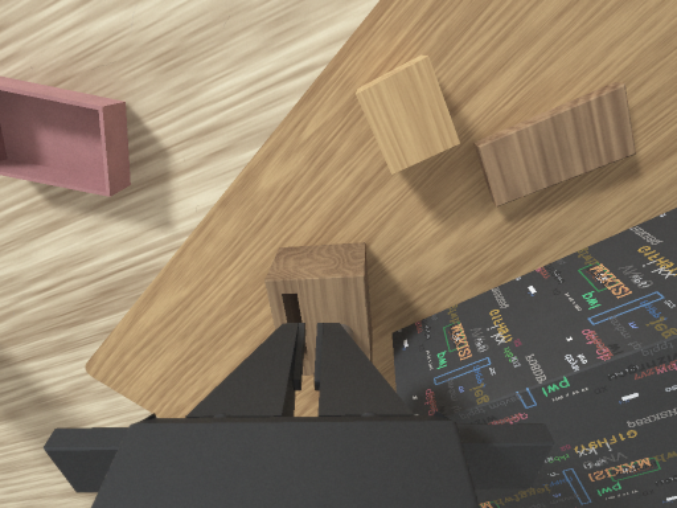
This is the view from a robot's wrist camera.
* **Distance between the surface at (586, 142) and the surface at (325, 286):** 14.8cm
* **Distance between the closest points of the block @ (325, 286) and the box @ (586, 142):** 7.6cm
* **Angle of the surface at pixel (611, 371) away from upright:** 90 deg
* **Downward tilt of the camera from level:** 63 deg
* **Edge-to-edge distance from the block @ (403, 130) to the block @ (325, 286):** 5.2cm
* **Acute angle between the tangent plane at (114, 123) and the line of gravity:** 0 deg
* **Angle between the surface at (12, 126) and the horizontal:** 0 deg
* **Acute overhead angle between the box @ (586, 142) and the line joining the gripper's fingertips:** 25 deg
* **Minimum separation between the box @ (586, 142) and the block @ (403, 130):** 1.4cm
